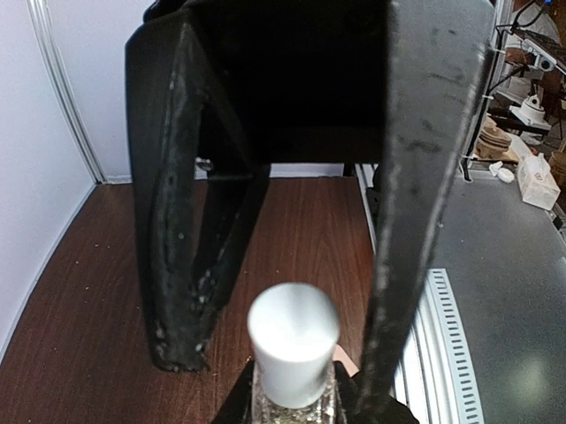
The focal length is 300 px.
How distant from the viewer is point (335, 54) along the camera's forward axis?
67mm

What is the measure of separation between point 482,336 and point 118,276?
0.650m

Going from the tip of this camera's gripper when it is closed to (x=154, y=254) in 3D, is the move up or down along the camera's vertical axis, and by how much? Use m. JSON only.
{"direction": "up", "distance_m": 0.046}

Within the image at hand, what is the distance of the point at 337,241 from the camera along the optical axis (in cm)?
54.4

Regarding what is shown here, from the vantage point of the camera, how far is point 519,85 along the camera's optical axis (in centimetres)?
98.8

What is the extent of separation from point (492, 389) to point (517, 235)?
0.361 meters

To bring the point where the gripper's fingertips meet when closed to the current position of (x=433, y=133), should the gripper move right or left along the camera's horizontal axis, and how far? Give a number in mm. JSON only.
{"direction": "right", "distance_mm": 21}

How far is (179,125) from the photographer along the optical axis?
0.054m

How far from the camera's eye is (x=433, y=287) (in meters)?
0.458

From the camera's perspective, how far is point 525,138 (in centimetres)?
92.8

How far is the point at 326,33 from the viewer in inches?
2.41

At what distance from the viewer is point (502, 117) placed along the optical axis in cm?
92.8

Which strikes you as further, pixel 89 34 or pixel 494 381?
pixel 89 34

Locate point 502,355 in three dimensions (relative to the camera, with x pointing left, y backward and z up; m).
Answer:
(-0.334, -0.354, -0.212)

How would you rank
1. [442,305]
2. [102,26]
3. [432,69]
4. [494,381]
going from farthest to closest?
[102,26], [442,305], [494,381], [432,69]

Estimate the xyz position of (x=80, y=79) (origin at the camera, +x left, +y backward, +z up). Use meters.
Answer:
(0.520, -0.555, 0.350)

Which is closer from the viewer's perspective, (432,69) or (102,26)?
(432,69)

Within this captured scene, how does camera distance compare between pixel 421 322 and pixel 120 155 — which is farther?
pixel 120 155

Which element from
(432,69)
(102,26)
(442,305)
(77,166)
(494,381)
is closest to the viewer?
(432,69)

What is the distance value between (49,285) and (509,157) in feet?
4.073

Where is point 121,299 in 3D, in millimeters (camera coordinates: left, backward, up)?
(302, -462, -140)

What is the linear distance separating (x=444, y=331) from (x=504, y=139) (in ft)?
1.997

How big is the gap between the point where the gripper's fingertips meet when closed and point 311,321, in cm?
5.8

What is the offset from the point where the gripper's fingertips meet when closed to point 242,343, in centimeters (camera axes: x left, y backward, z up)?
(7.1, -31.6, -12.7)

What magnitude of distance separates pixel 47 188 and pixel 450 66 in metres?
0.797

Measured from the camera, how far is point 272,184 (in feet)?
2.211

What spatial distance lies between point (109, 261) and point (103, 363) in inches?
8.68
